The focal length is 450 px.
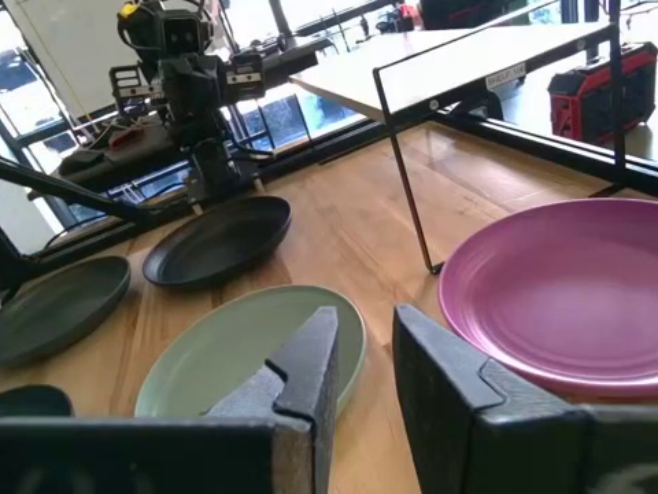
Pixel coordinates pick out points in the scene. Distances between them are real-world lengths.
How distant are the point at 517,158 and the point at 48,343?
56.5 centimetres

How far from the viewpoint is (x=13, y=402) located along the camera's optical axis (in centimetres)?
38.3

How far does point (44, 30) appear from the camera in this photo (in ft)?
7.933

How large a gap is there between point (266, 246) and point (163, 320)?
0.444 feet

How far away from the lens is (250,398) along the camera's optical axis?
0.062 metres

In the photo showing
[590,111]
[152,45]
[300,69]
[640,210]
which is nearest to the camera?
[640,210]

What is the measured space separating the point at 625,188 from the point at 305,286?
31.2 cm

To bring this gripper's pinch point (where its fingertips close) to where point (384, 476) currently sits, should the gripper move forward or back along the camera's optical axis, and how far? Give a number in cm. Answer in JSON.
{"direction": "forward", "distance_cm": 14.2}

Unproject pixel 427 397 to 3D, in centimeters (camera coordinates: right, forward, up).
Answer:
(1.7, 7.9, -2.7)

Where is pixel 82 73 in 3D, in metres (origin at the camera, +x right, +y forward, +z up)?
(-1.432, 2.543, 1.008)

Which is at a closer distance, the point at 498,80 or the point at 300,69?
the point at 498,80

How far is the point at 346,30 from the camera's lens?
3.377m

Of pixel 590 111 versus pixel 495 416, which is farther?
pixel 590 111

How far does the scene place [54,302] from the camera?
0.587 metres

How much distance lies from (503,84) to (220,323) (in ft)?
1.039

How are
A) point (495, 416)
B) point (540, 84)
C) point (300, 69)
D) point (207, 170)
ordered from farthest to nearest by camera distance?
point (540, 84), point (300, 69), point (207, 170), point (495, 416)

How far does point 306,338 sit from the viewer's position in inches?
3.30

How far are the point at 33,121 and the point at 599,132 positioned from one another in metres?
3.219

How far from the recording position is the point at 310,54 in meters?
1.034

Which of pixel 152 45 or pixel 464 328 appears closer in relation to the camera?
pixel 464 328

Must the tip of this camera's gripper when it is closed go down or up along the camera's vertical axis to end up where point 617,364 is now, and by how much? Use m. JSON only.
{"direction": "down", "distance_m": 0.050}

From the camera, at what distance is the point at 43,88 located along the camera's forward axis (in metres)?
2.585

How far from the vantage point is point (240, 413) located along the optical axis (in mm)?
57

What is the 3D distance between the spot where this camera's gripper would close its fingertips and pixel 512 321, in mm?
241

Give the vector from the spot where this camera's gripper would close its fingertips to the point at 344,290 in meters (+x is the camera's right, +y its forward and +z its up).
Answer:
(0.006, 0.309, -0.022)

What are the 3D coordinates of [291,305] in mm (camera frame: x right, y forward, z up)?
(-35, 411, -54)

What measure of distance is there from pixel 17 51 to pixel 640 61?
3.361 m
